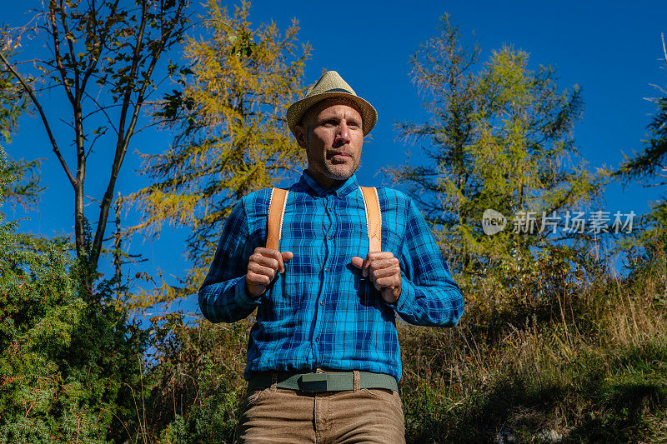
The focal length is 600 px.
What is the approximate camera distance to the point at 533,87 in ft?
62.1

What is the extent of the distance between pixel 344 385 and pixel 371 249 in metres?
0.58

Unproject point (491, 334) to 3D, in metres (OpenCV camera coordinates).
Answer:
(2.04, 1.45, 7.80)

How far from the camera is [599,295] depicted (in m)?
7.69

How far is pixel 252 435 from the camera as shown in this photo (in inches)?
92.0

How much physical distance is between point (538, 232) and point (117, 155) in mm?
13880

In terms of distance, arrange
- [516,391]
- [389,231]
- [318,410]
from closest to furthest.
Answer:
[318,410] → [389,231] → [516,391]

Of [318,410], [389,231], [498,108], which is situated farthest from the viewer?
[498,108]

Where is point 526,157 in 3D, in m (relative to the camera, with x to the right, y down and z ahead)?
(5.51, -1.86, 17.23)

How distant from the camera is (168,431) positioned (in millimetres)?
4570

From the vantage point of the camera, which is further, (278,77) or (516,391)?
(278,77)

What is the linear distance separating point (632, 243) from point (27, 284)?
12.0m

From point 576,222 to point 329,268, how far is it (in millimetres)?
15606

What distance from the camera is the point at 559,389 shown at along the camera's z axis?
17.9 feet

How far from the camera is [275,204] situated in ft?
9.01

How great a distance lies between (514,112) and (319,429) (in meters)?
17.6

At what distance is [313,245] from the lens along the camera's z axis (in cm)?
259

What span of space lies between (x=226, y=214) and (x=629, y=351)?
10.3 m

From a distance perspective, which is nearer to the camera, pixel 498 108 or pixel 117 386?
pixel 117 386

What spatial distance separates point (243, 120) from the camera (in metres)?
15.4

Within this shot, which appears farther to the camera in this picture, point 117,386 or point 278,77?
point 278,77

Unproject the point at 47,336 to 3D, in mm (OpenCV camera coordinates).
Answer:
(-1999, 800, 4227)

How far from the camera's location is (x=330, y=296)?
8.07 feet
